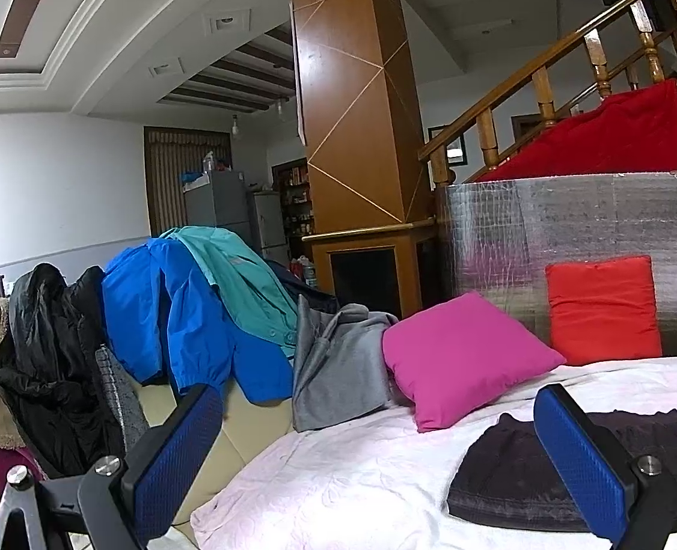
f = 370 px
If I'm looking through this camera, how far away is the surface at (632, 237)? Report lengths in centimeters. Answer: 98.7 centimeters
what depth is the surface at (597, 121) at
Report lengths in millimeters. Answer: 987 millimeters
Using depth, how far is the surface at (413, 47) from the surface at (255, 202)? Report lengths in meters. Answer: 2.911 meters
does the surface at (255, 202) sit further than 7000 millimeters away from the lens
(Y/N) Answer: N
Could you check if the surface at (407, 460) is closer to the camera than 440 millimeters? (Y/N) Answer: N
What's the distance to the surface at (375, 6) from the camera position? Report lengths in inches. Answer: 45.1 inches
